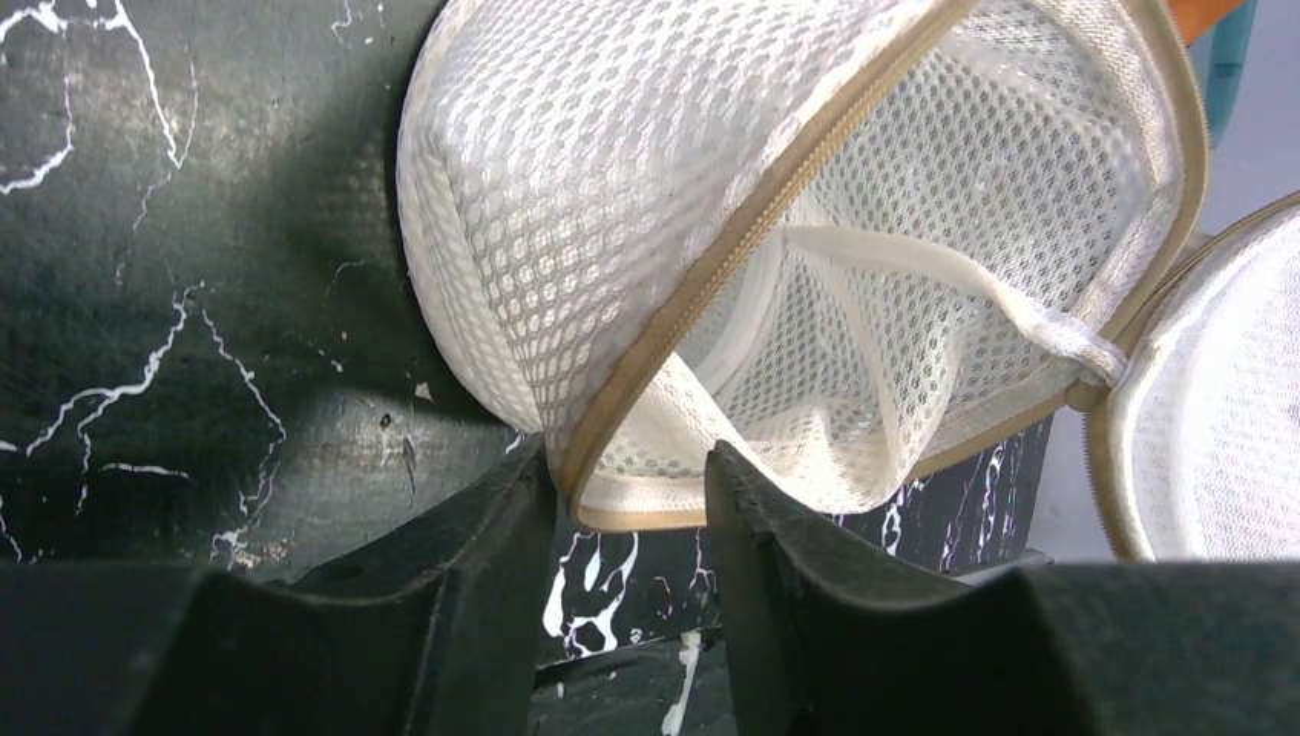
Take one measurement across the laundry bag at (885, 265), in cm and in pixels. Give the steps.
True span ≈ 19.7 cm
Edge pixels: (410, 265), (1170, 265)
Span in the image = 1170 − 410 = 760 px
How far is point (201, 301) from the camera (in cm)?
15.4
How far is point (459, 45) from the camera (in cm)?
15.5
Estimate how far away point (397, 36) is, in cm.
17.3
